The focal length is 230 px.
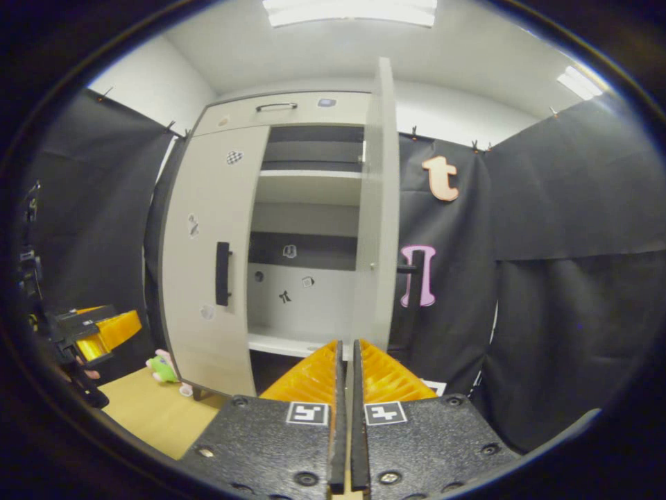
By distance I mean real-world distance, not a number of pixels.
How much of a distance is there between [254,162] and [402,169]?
0.770 metres

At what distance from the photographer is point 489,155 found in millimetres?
917

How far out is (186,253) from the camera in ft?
1.435

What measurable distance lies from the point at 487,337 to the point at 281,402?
1.220 m

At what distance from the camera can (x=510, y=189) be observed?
31.22 inches

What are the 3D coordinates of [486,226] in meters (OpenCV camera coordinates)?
(0.753, -0.140, 0.907)

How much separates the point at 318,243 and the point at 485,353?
1073mm

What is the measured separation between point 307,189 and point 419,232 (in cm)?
60.5

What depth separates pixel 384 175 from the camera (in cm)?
18.4

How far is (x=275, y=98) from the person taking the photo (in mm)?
461

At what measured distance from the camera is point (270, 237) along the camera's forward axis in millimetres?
706

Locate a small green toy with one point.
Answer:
(162, 367)

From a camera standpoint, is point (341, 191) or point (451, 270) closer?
point (341, 191)

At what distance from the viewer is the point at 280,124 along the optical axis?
1.499 feet

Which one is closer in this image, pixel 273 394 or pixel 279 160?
pixel 273 394

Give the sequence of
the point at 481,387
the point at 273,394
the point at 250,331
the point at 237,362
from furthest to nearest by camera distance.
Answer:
1. the point at 481,387
2. the point at 250,331
3. the point at 237,362
4. the point at 273,394

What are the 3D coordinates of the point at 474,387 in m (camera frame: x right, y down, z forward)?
(0.804, 0.904, 0.859)

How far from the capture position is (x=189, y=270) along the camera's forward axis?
0.436 metres
